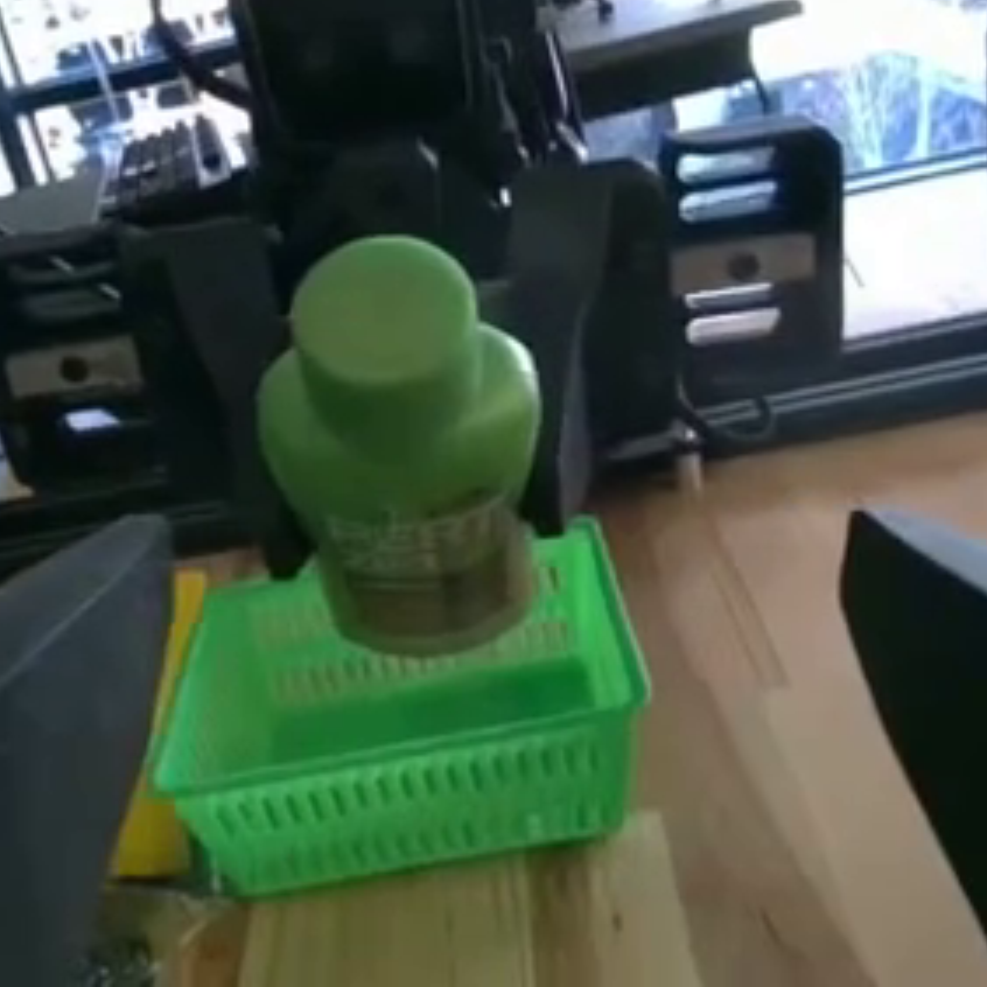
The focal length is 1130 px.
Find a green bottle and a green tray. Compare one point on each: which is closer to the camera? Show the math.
Green bottle: at (404, 386), depth ≈ 13.3 cm
Green tray: at (355, 761), depth ≈ 32.7 cm
Comparison: 13.3 < 32.7
Closer: green bottle
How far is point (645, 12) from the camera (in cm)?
105.9
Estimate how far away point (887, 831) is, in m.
0.330
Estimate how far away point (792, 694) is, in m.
0.393
